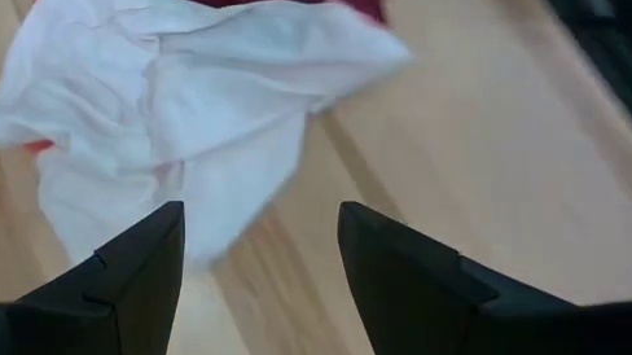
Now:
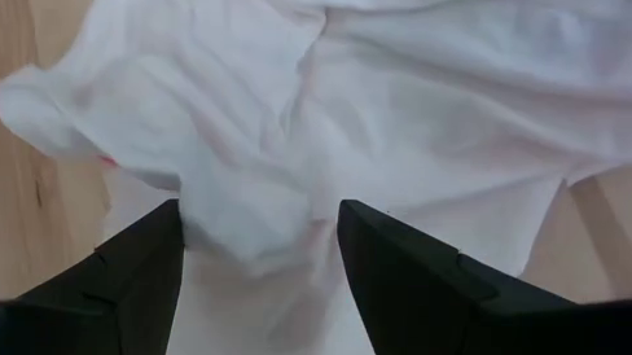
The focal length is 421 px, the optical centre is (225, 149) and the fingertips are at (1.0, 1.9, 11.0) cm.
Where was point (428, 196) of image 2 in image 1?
[231, 135]
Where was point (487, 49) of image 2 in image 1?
[249, 46]
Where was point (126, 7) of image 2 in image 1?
[30, 52]
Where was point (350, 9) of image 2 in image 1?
[171, 33]
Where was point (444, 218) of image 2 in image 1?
[243, 145]
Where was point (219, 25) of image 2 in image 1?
[92, 55]
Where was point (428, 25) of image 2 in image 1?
[216, 36]
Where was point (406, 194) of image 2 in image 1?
[219, 135]
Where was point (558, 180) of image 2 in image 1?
[304, 112]
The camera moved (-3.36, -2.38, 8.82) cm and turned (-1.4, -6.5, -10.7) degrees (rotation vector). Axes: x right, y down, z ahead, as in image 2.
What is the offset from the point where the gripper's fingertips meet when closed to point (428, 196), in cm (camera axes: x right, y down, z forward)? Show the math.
In image 1: (231, 135)
Lens distortion: small
Without the rotation = (231, 135) rotated by (1.4, 6.5, 10.7) degrees = (282, 130)
Parallax in x = 282 - 428 = -146 px
Pixels from centre = 282 - 225 = 57 px
Depth = (focal length * move right - pixels from centre * move ahead) / parallax = (421 * (-3.36) - 57 * 8.82) / (-146) = (-1414.56 - 502.74) / (-146) = -1917.3 / (-146) = 13.1 cm
Right of the camera = (x - centre x) * depth / focal length = (428 - 225) * 13.1 / 421 = 6.3 cm
Down from the camera = (y - centre y) * depth / focal length = (196 - 149) * 13.1 / 421 = 1.5 cm
From the fingertips = (right, down, depth) - fingertips = (6.3, 1.5, 13.1) - (1.0, 1.9, 11.0) = (5.3, -0.4, 2.1) cm
If I closed now, would that point be between the fingertips? no
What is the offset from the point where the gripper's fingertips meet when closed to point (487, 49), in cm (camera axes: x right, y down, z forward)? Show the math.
In image 1: (249, 46)
Lens distortion: small
Without the rotation = (249, 46) rotated by (1.4, 6.5, 10.7) degrees = (318, 44)
Parallax in x = 318 - 487 = -169 px
Pixels from centre = 318 - 225 = 93 px
Depth = (focal length * move right - pixels from centre * move ahead) / parallax = (421 * (-3.36) - 93 * 8.82) / (-169) = (-1414.56 - 820.26) / (-169) = -2234.82 / (-169) = 13.2 cm
Right of the camera = (x - centre x) * depth / focal length = (487 - 225) * 13.2 / 421 = 8.2 cm
Down from the camera = (y - centre y) * depth / focal length = (49 - 149) * 13.2 / 421 = -3.1 cm
From the fingertips = (right, down, depth) - fingertips = (8.2, -3.1, 13.2) - (1.0, 1.9, 11.0) = (7.2, -5.0, 2.2) cm
If I closed now, would that point be between the fingertips? no
